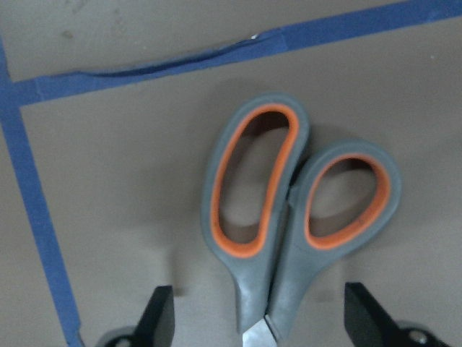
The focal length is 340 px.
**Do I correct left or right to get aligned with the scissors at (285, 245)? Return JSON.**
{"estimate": "right"}

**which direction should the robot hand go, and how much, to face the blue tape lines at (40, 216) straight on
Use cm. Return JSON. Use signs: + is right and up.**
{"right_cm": -9.8, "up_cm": 4.0}

